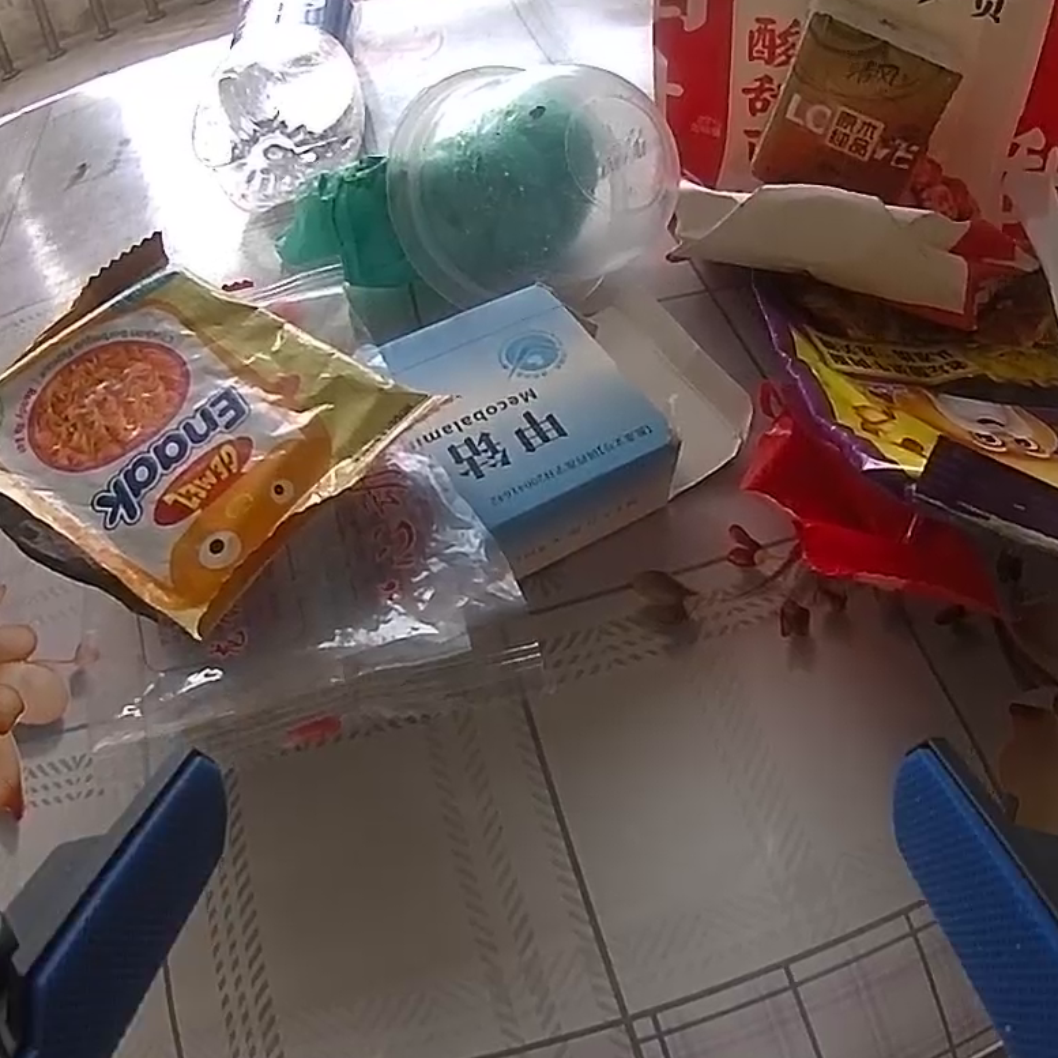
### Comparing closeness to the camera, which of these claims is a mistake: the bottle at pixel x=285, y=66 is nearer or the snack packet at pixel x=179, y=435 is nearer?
The bottle is nearer.

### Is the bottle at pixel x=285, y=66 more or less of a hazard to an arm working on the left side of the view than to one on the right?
More.

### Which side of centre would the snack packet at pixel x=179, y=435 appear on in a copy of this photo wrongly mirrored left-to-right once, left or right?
Right.

